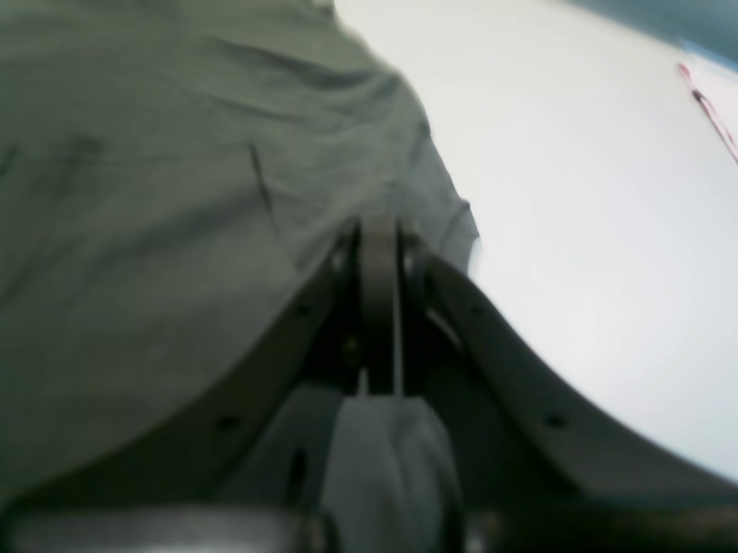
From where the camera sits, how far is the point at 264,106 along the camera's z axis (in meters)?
0.27

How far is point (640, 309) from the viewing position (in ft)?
0.89

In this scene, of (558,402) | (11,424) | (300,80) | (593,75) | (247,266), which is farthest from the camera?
(593,75)

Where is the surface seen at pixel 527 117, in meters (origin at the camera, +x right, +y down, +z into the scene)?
(0.137, -0.137, 0.357)

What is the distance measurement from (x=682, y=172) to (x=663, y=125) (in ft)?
0.24

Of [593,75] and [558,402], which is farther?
[593,75]

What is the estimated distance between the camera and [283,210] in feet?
0.73

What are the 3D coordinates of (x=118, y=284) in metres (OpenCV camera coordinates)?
(-0.103, 0.003, 0.177)

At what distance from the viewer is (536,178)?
0.31 metres

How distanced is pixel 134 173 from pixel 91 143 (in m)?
0.03

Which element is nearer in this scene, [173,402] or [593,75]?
[173,402]

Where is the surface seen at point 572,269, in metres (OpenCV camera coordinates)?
(0.134, -0.005, 0.271)

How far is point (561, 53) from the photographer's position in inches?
17.81

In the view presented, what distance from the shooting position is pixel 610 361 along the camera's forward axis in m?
0.24

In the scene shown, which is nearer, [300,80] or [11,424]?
[11,424]

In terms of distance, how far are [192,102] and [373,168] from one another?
0.365 ft

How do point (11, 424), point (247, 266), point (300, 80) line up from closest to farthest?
point (11, 424)
point (247, 266)
point (300, 80)

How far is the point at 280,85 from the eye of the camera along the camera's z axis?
0.925 ft

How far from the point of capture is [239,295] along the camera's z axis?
18.8cm

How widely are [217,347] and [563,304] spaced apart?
197 millimetres

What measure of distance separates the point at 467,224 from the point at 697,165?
0.31 meters

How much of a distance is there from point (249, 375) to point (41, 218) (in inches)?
6.77

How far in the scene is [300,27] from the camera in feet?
1.07
